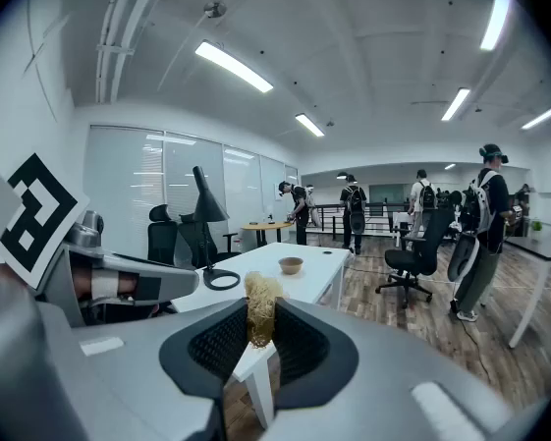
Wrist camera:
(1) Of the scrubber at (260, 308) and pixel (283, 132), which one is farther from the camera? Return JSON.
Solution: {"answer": "pixel (283, 132)"}
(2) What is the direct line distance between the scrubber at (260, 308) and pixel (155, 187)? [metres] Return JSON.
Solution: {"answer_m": 2.33}
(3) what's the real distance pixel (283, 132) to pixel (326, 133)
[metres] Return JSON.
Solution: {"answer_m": 1.36}
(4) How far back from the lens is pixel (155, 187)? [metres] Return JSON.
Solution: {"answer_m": 1.67}
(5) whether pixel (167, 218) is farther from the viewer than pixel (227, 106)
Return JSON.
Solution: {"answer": false}
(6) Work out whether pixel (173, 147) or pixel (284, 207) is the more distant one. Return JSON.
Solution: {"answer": "pixel (284, 207)"}
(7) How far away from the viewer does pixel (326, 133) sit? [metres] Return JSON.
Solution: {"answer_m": 4.11}
